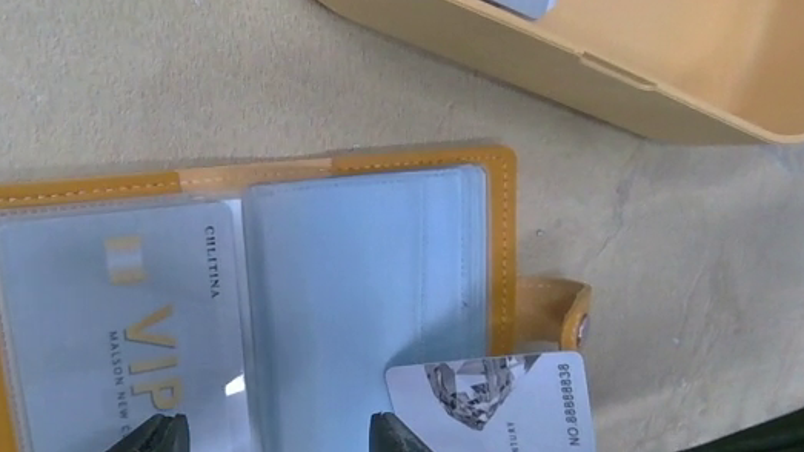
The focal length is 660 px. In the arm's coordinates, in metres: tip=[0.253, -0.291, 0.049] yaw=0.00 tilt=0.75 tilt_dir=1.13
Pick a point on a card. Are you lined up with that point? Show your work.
Card: at (117, 275)
Where the gripper would land if lowered straight down: (242, 395)
Gap right in the picture ≈ -0.030 m
Gap up in the picture ≈ 0.032 m
Picture right, in the arm's axes = (cos(yaw), sin(yaw)) = (cos(0.00), sin(0.00)) = (1.000, 0.000)
Picture up, in the arm's axes = (-sin(yaw), cos(yaw)) = (0.000, 1.000)
Move = gap right * picture right + gap up * picture up = -0.030 * (1.000, 0.000) + 0.032 * (0.000, 1.000) = (-0.030, 0.032) m
Target = tip + move = (0.253, -0.291) + (-0.030, 0.032) = (0.223, -0.259) m
Length of the move = sqrt((-0.030)^2 + 0.032^2) = 0.044 m
Lined up (within 0.02 m)? 0.044 >= 0.02, so no
